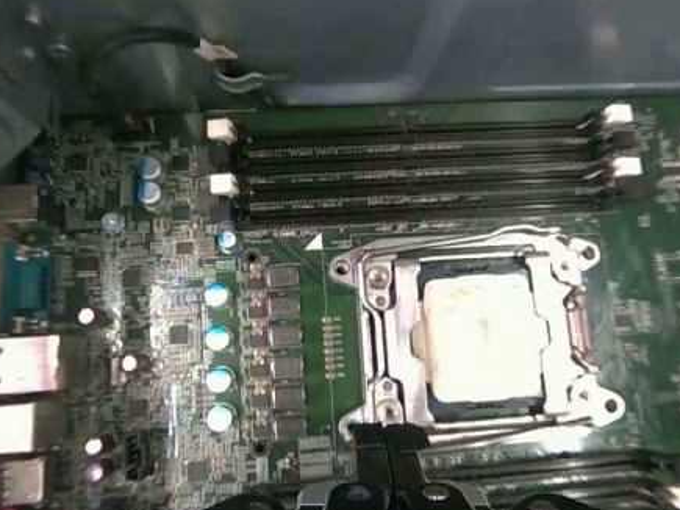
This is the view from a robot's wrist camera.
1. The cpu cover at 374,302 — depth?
about 22.3 centimeters
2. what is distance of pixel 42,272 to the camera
about 21.7 centimeters
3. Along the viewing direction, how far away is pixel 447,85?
about 23.0 centimeters
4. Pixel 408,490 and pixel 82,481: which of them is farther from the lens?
pixel 82,481
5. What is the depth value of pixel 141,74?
about 19.9 centimeters
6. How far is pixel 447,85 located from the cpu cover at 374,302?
about 8.6 centimeters
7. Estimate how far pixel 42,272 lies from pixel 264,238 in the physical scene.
about 7.8 centimeters
